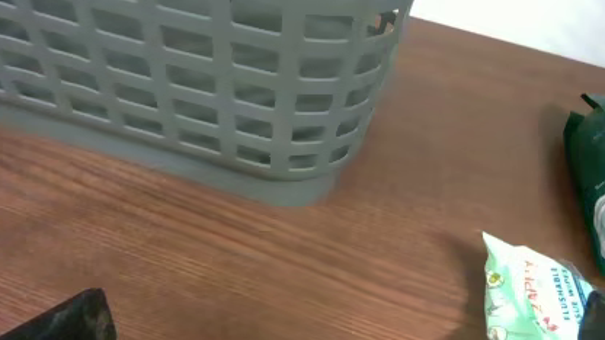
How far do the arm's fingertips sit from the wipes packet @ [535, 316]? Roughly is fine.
The wipes packet @ [535, 316] is 17 cm away.
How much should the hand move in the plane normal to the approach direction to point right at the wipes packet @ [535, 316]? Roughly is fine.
You'd move 9 cm right and 10 cm down.
